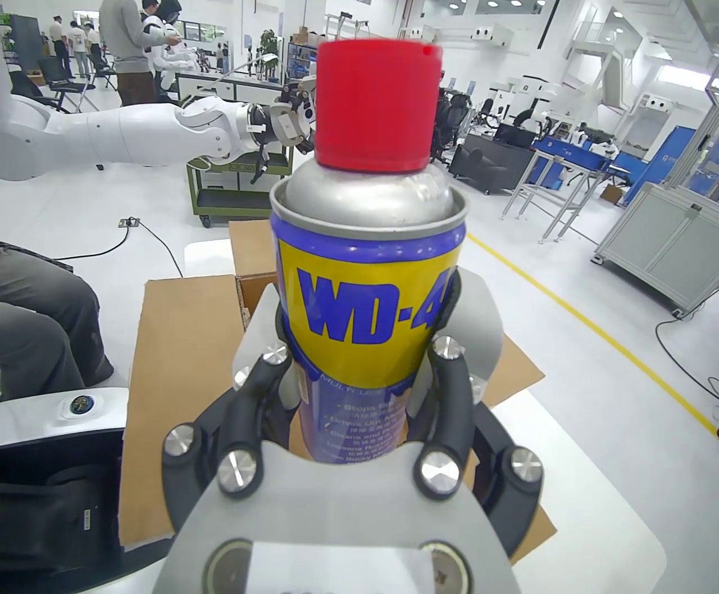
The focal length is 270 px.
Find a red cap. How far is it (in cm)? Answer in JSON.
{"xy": [378, 89], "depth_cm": 6.1}
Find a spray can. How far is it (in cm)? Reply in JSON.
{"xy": [368, 223], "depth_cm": 6.9}
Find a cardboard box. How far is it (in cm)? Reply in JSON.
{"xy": [191, 333], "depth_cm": 32.2}
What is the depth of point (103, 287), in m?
1.260
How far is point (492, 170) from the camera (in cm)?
357.9
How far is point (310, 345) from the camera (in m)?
0.091
